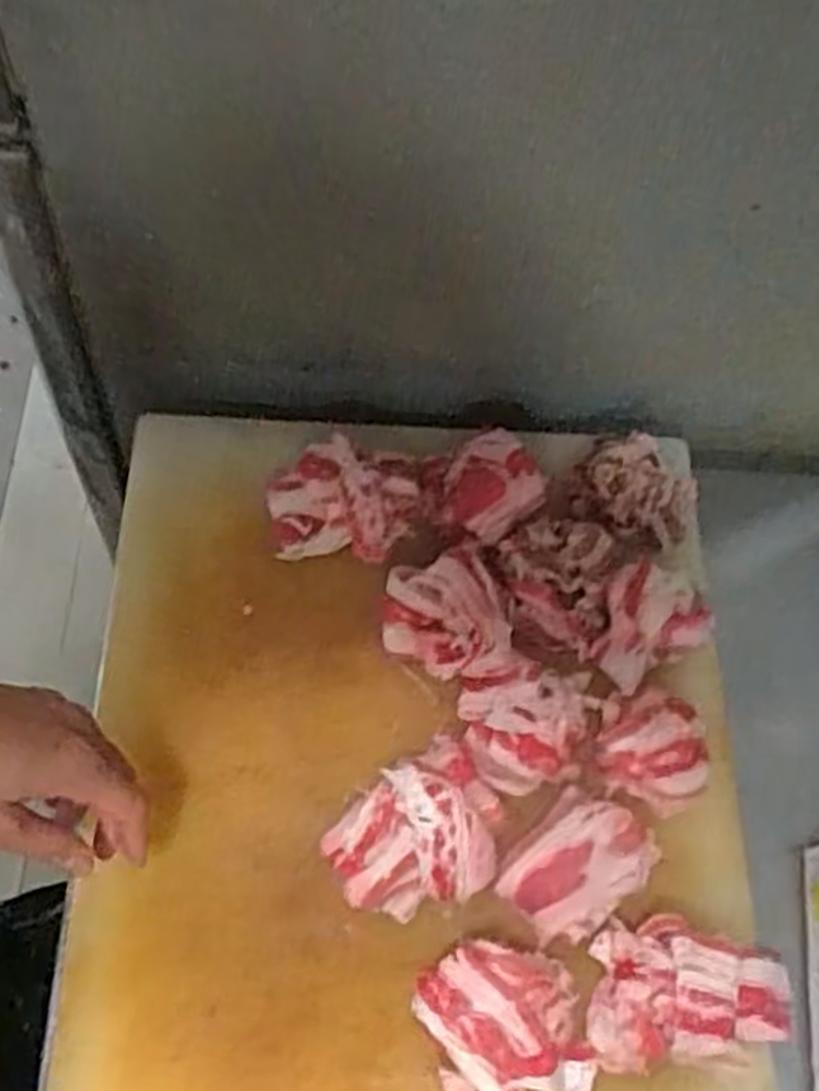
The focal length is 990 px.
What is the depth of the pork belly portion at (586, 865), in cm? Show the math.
Endpoints: (525, 919), (634, 810)
Actual size: about 8.8 cm
Apparent size = sqrt((634 - 525)^2 + (919 - 810)^2) = 154 px
Depth = focal length * actual size / apparent size = 990 * 8.8 / 154 = 56.6 cm
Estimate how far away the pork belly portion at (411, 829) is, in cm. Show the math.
Endpoints: (342, 890), (499, 798)
Actual size: about 10.7 cm
Apparent size = sqrt((499 - 342)^2 + (890 - 798)^2) = 182 px
Depth = focal length * actual size / apparent size = 990 * 10.7 / 182 = 58.2 cm
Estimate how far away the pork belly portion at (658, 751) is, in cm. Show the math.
Endpoints: (657, 688), (657, 814)
Actual size: about 7.5 cm
Apparent size = 814 - 688 = 126 px
Depth = focal length * actual size / apparent size = 990 * 7.5 / 126 = 58.9 cm
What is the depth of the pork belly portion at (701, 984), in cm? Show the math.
Endpoints: (588, 1005), (792, 1004)
Actual size: about 11.2 cm
Apparent size = sqrt((792 - 588)^2 + (1005 - 1004)^2) = 204 px
Depth = focal length * actual size / apparent size = 990 * 11.2 / 204 = 54.4 cm
